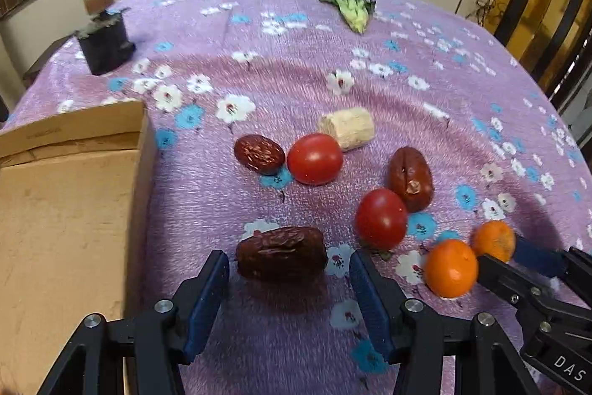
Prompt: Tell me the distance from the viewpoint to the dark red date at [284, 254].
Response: about 11.4 centimeters

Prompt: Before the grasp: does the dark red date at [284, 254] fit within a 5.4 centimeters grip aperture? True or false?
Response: true

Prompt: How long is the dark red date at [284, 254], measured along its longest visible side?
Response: about 4.2 centimeters

